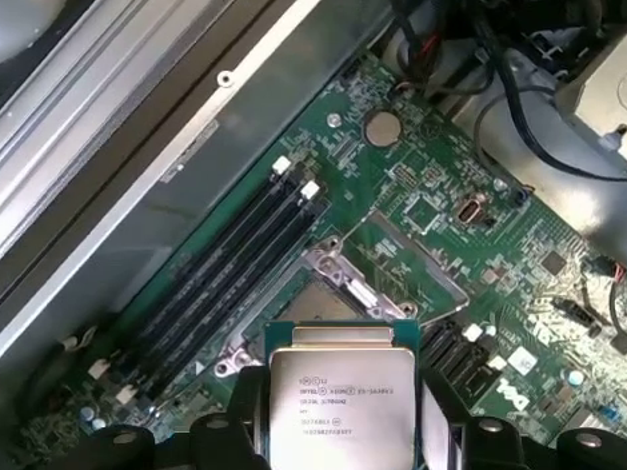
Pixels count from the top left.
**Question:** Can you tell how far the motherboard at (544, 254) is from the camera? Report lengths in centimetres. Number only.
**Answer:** 29.9

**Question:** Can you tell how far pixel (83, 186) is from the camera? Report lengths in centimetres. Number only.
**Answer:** 14.5

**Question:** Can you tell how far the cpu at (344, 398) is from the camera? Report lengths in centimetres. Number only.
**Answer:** 13.6

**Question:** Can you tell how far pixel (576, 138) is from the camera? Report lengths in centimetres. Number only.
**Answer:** 31.2

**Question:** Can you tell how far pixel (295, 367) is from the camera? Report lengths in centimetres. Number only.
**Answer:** 13.7

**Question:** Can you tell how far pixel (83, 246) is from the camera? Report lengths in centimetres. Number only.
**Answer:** 14.6

